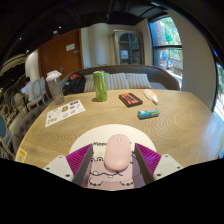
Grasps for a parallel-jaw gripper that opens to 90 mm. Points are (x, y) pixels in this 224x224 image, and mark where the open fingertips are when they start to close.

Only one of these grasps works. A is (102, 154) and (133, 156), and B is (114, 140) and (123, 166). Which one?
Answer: A

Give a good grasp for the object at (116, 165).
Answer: [[101, 151], [135, 152]]

